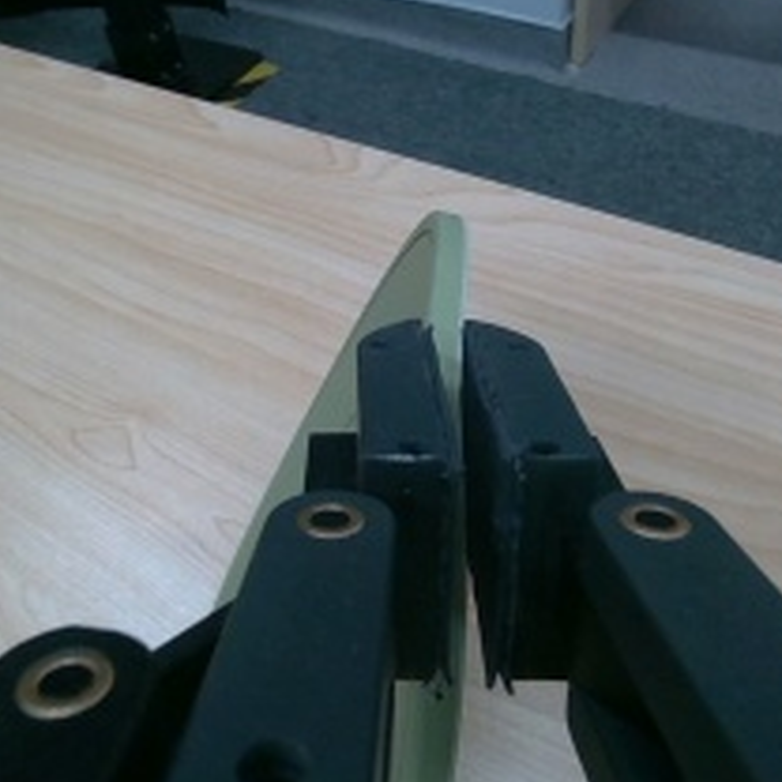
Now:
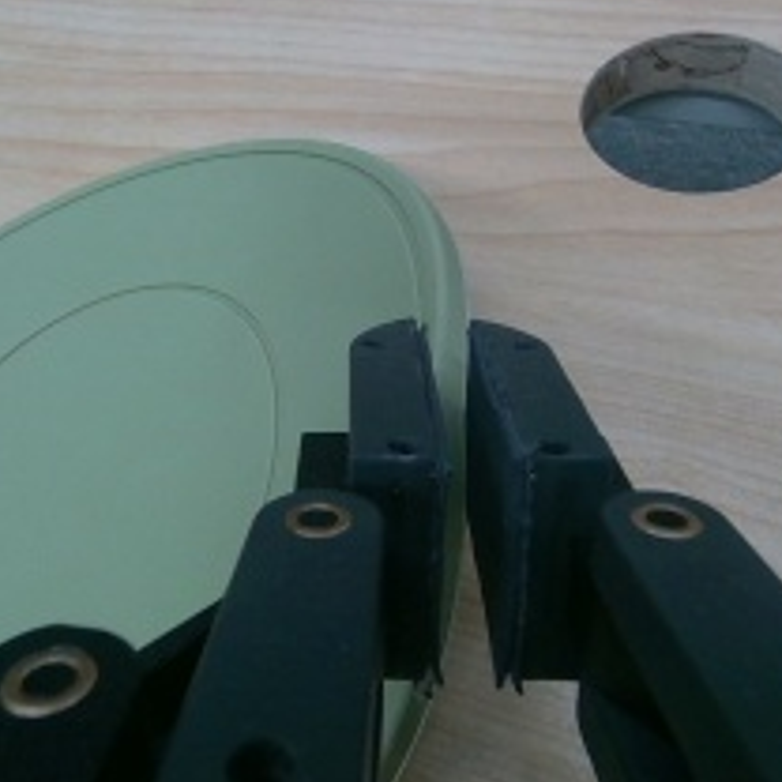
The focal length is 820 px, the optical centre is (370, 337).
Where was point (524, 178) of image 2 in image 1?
out of view
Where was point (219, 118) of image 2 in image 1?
hidden
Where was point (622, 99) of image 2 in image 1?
out of view
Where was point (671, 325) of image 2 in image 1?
out of view
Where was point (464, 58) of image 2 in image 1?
[762, 423]
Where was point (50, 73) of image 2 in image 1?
hidden
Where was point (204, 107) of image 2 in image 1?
hidden
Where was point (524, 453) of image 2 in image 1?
on the gripper
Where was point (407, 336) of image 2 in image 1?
on the gripper
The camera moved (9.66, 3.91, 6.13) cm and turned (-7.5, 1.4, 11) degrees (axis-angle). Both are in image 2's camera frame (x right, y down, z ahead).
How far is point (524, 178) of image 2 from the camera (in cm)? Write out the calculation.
Same point in image 1: out of view, so can't triangulate
Estimated depth ≈ 18.1 cm
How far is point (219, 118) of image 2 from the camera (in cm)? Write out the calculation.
Same point in image 1: hidden, so can't triangulate
Estimated depth ≈ 21.2 cm
